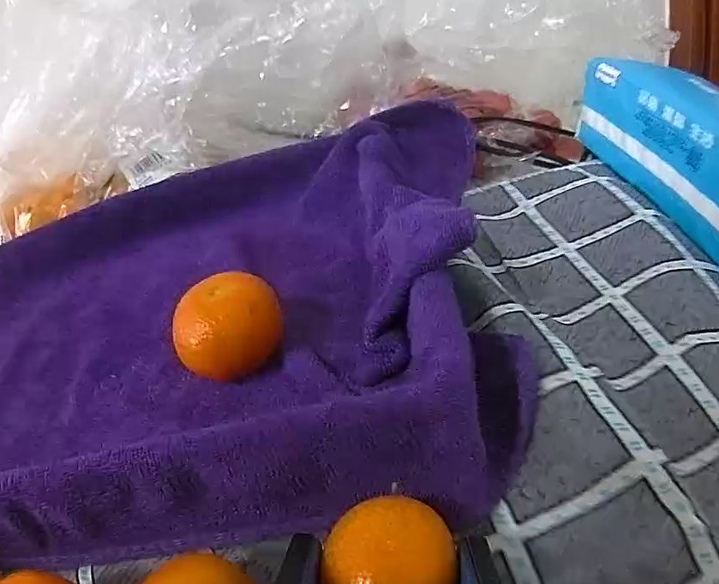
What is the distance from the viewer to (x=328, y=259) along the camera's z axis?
23.6 centimetres

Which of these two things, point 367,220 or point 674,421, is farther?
point 367,220

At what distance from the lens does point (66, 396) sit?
0.642ft

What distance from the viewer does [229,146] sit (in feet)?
1.075

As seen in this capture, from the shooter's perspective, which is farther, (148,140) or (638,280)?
(148,140)

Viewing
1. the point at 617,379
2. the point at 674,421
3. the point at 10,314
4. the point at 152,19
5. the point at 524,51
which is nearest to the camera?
the point at 674,421

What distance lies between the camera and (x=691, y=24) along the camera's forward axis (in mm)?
397

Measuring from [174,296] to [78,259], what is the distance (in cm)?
10.2

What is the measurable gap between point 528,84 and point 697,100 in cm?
16.5

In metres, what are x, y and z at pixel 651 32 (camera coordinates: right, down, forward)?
(0.207, -0.209, 0.318)

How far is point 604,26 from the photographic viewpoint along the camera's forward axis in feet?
1.095

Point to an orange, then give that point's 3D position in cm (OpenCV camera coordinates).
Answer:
(390, 568), at (0.6, 5.4, 9.4)

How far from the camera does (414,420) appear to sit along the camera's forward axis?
120 millimetres

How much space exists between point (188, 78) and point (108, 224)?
103 mm

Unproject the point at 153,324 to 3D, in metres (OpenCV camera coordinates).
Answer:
(-0.091, 0.011, 0.222)

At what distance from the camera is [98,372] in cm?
20.3

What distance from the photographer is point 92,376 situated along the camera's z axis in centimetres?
20.2

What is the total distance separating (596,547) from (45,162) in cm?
42.6
